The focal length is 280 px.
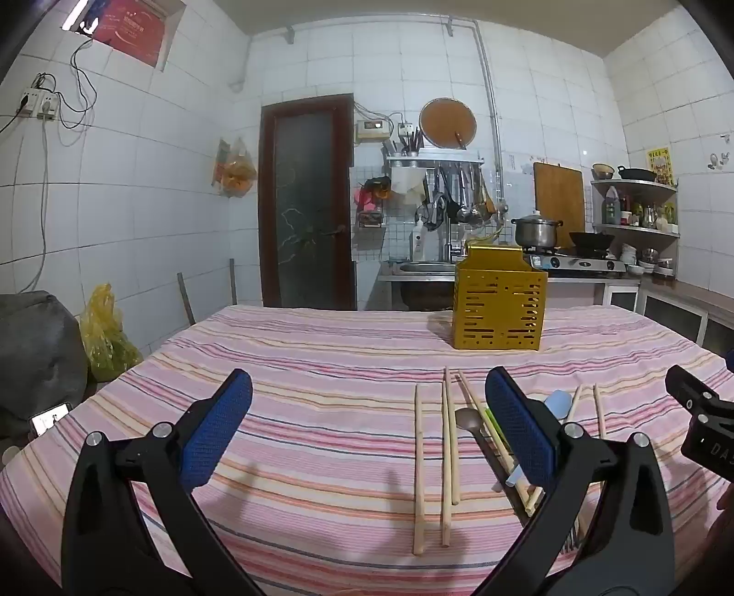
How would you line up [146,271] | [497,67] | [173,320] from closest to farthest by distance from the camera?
[146,271]
[173,320]
[497,67]

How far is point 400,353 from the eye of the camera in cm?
41.6

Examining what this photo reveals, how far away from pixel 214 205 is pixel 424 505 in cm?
192.4

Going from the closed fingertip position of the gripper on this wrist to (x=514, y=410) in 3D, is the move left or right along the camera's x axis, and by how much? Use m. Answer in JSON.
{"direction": "right", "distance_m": 0.048}

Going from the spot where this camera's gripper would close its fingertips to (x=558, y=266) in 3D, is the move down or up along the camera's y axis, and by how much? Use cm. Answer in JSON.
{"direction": "up", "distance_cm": 16.2}

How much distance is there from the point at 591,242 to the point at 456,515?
1681 millimetres

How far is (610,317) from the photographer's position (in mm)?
475

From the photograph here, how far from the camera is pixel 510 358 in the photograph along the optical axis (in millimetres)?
372

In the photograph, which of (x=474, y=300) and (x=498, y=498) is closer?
(x=498, y=498)

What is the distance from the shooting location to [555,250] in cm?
130.5

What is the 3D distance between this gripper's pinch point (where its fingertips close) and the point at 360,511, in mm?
121

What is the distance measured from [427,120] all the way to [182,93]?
1.511m

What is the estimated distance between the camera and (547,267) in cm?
115.7

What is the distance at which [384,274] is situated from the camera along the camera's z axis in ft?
3.913

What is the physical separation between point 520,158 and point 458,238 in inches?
29.00

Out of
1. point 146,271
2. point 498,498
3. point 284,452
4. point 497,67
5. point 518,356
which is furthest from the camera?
point 497,67

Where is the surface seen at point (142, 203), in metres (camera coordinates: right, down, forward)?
(-1.058, -0.418, 0.978)

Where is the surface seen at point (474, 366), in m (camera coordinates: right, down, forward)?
(0.148, 0.102, 0.361)

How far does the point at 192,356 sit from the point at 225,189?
5.402ft

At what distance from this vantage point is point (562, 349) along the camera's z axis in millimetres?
376

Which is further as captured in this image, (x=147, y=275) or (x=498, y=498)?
(x=147, y=275)

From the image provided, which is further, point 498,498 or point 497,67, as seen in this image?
point 497,67

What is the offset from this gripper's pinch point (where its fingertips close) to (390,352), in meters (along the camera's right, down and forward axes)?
(0.036, 0.057, 0.290)

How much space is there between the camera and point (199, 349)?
0.393 meters

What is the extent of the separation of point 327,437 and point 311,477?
53 millimetres

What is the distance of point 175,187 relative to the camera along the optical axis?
120.4 cm

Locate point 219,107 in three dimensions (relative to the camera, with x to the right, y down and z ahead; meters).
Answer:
(-1.013, -1.266, 1.445)
